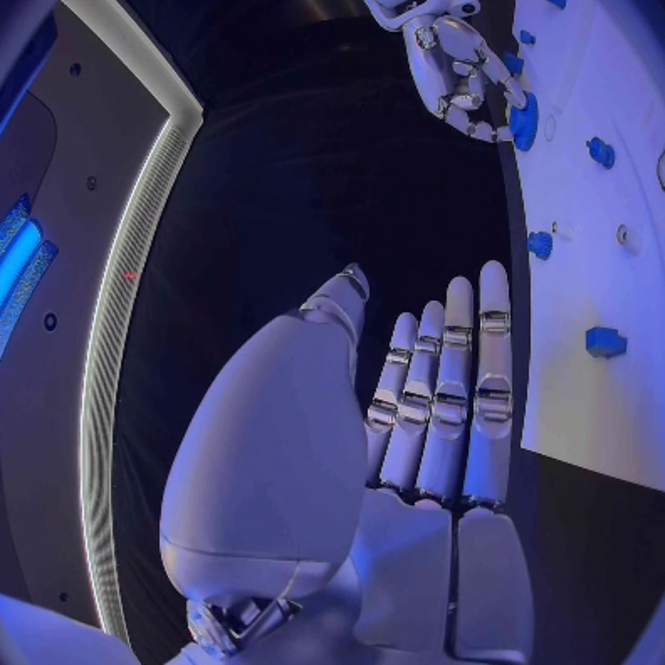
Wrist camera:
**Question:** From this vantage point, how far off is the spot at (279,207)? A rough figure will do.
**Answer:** 0.76 meters

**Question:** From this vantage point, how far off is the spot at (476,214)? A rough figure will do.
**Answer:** 0.57 meters

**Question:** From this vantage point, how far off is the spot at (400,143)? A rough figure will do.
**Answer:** 0.69 meters

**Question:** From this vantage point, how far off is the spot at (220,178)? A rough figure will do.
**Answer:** 0.92 meters

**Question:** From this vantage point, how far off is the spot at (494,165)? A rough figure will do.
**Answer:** 0.58 meters

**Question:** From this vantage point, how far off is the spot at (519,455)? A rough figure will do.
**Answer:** 0.18 meters

